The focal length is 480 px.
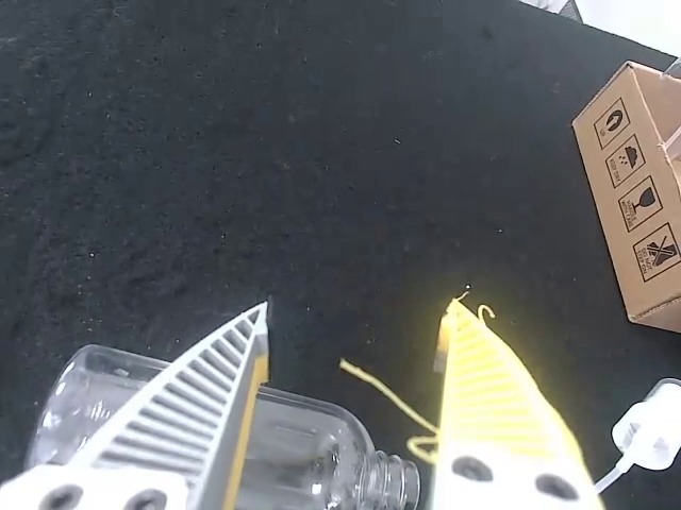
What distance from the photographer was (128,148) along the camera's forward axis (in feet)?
0.752

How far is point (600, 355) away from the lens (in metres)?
0.230

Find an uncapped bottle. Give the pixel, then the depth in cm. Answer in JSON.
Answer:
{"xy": [309, 445], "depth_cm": 17.0}

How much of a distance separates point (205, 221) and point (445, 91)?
188mm

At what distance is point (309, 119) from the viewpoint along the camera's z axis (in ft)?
0.887

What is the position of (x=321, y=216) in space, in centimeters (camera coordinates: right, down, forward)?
(-0.4, -1.6, 23.5)

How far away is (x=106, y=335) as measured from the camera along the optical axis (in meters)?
0.179

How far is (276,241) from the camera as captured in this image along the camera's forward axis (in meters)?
0.220

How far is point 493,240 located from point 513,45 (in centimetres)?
20.0

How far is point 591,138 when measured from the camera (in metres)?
0.306

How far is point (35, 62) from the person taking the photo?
245 mm

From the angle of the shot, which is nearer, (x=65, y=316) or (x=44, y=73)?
(x=65, y=316)

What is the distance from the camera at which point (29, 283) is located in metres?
0.183

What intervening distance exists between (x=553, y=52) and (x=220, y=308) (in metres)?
0.338

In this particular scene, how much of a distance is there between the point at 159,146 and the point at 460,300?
0.530ft

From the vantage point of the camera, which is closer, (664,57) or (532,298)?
(532,298)

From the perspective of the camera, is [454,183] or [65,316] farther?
[454,183]

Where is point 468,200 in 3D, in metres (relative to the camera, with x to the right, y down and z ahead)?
(0.077, -0.027, 0.266)
